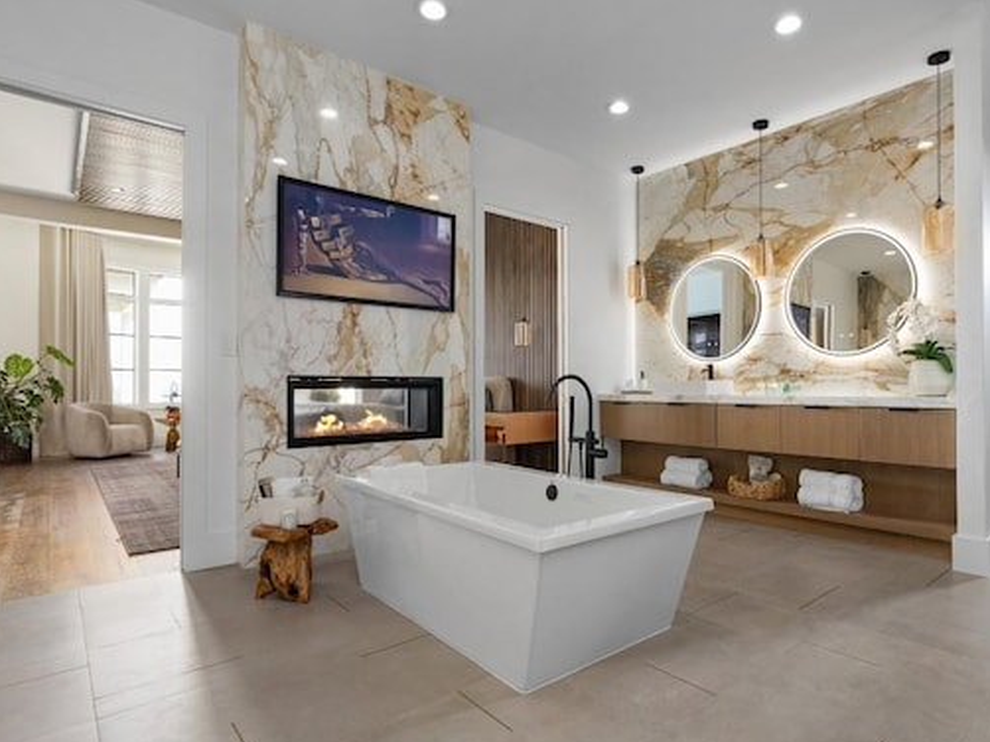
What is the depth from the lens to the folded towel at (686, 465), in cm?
490.2
